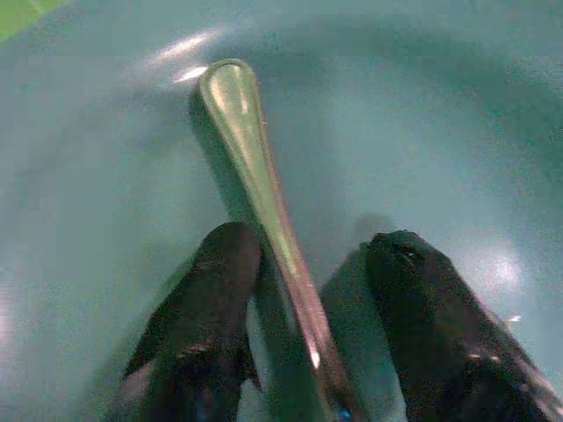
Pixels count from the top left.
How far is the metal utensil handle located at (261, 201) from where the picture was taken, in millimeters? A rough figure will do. ~99 mm.
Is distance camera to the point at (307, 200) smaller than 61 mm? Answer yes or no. No.
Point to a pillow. Pillow not visible.
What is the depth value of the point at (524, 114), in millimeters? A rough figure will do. ~105 mm.
